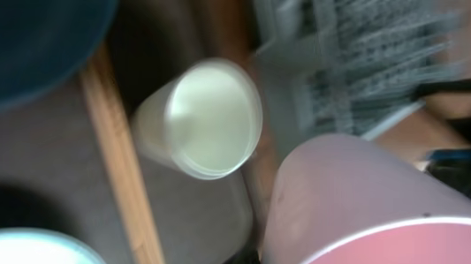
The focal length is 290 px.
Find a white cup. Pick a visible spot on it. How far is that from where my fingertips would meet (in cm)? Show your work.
Where the fingertips would meet: pixel (255, 261), depth ≈ 9.5 cm
White cup: pixel (198, 119), depth ≈ 25.2 cm
Ahead = object depth - fingertip depth = 25.2 - 9.5 = 15.7 cm
Right of the fingertips ≈ -5.2 cm
Down from the fingertips ≈ -6.9 cm
Straight-line distance = √(ahead² + right² + down²) = √(15.7² + (-5.2)² + (-6.9)²) = 17.9 cm
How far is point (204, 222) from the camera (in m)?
0.295
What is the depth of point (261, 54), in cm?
31.5
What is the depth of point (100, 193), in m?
0.226
